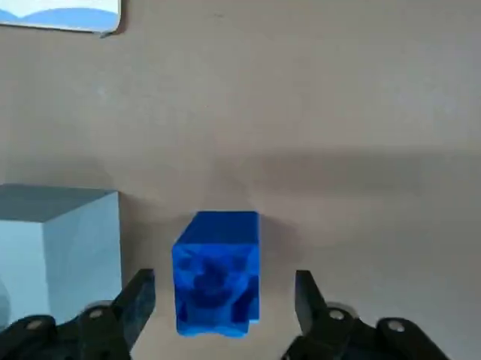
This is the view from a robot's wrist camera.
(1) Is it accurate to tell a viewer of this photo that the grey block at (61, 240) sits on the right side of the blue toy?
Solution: no
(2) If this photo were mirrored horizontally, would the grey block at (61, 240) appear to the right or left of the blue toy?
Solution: right
